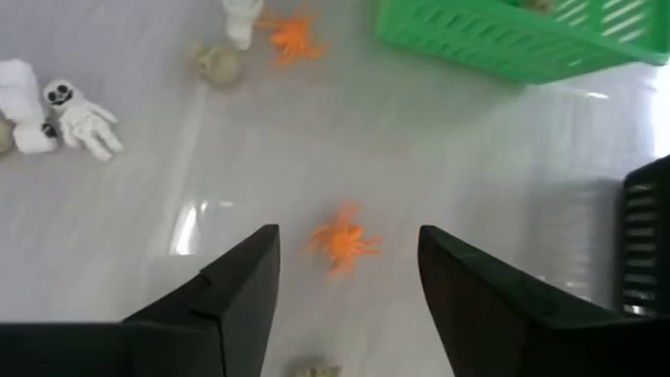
How far into the scene is the green slatted plastic bin at pixel 508,25, counting from the camera? Measure in inches. Digits only.

5.4

what is distance of the spiky orange spider trinket at pixel 343,242 to the camera
Measure in inches. Digits only.

6.4

So which is further, point 186,78 or point 636,326?

point 186,78

